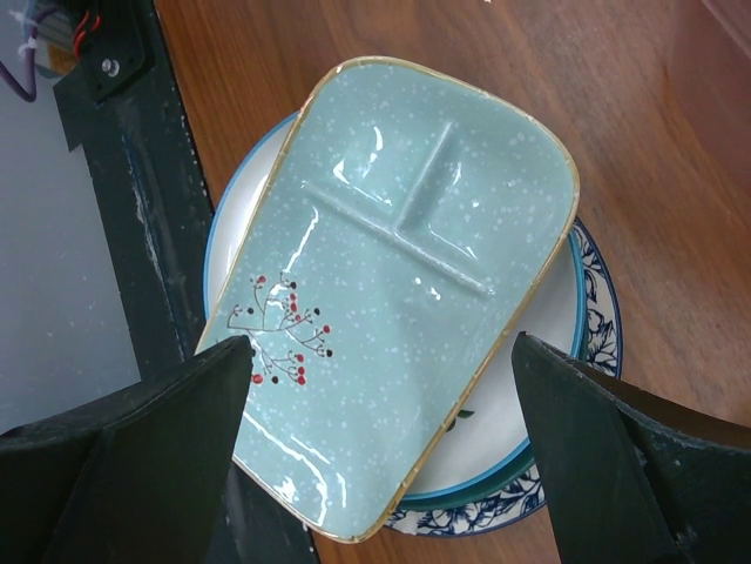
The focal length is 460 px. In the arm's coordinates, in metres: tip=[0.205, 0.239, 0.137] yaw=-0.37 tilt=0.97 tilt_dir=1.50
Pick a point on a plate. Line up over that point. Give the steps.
Plate: pixel (413, 214)
Where the gripper would land: (441, 332)
Gap right in the picture: about -0.013 m
Gap up in the picture: about 0.055 m
Picture right, in the arm's axes = (cos(yaw), sin(yaw)) = (cos(-0.37), sin(-0.37)) = (0.932, -0.362)
Picture up, in the arm's axes = (-sin(yaw), cos(yaw)) = (0.362, 0.932)
Move = gap right * picture right + gap up * picture up = -0.013 * (0.932, -0.362) + 0.055 * (0.362, 0.932) = (0.008, 0.056) m
Target = tip + move = (0.205, 0.239) + (0.008, 0.056) = (0.213, 0.295) m
Distance to move = sqrt(0.008^2 + 0.056^2) = 0.057 m
Lined up before the move (within 0.02 m)? 0.057 >= 0.02, so no
